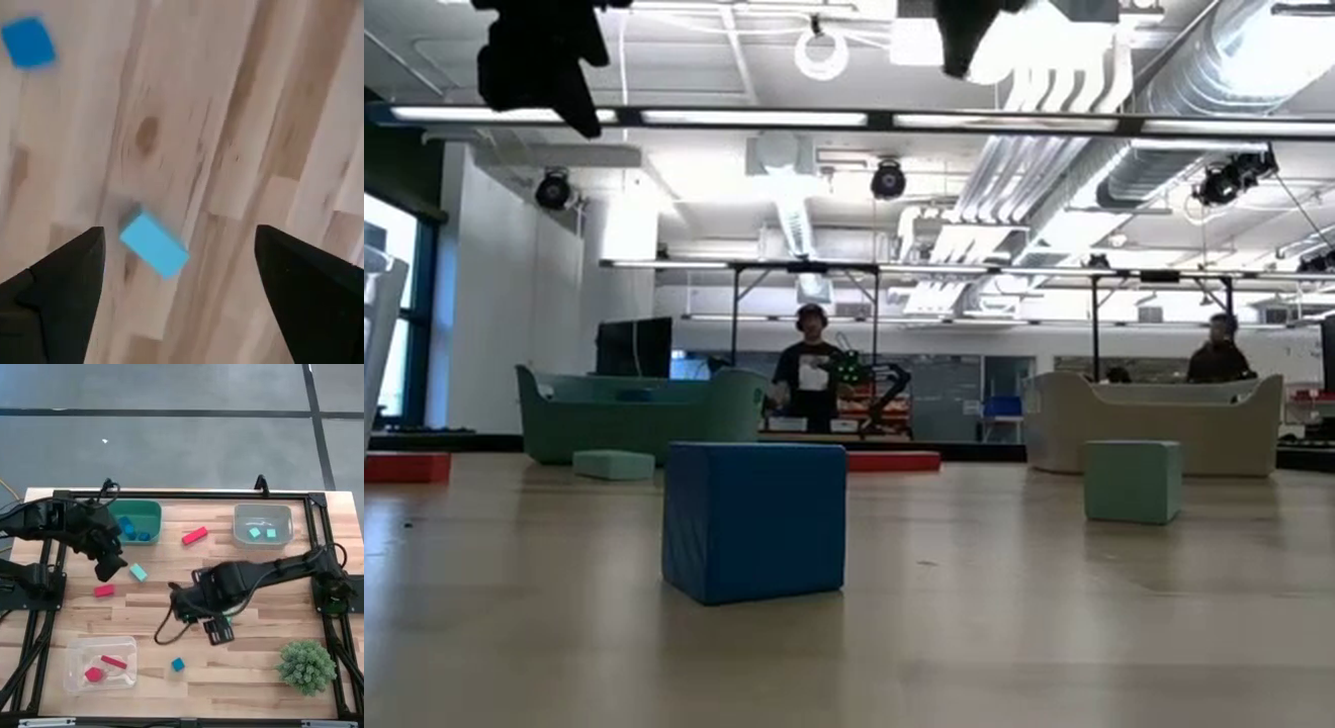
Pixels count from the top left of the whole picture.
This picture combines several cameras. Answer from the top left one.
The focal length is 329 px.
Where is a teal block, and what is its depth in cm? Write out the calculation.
Position in the image: (154, 244)
Opposite edges: (140, 257), (166, 228)
Size in pixels = √((166 - 140)² + (257 - 228)²) = 39 px
Physical size ≈ 3.5 cm
Depth = focal length × physical size / size in pixels = 329 × 3.5 / 39 = 29.5 cm
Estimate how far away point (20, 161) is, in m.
0.30
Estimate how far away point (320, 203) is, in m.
0.32
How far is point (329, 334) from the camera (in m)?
0.07
